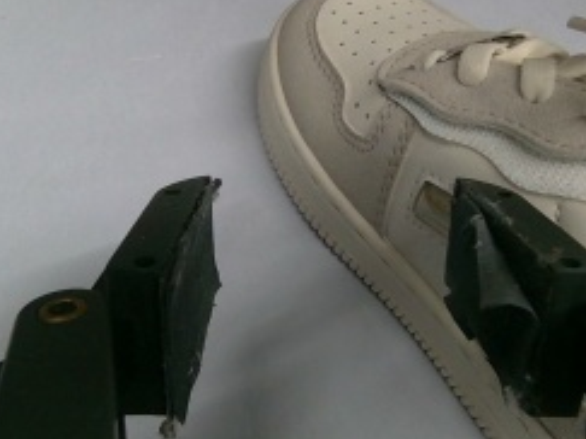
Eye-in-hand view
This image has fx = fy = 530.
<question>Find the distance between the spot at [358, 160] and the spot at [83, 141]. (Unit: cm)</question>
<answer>8</answer>
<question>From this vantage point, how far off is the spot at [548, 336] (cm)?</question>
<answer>7</answer>
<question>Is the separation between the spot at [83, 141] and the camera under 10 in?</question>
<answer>Yes.</answer>
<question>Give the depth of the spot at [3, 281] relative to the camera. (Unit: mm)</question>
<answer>123</answer>
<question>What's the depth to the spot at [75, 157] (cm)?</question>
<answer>14</answer>
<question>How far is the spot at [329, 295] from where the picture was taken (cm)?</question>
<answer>14</answer>
